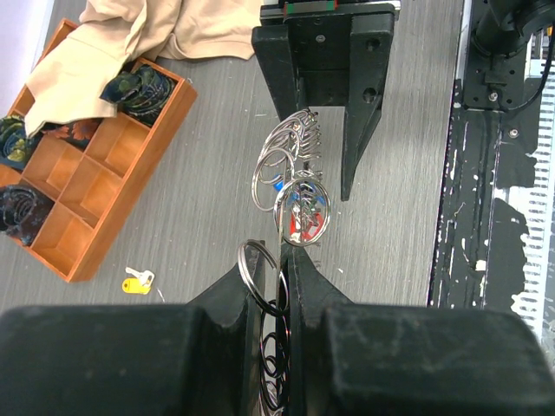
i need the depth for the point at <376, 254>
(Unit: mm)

458mm.

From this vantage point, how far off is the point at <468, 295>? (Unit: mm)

429mm.

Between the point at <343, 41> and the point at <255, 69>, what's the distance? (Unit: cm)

36.0cm.

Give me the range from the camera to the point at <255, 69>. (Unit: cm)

52.8cm.

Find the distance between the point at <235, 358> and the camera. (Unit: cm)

6.2cm.

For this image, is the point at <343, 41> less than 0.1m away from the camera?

No.

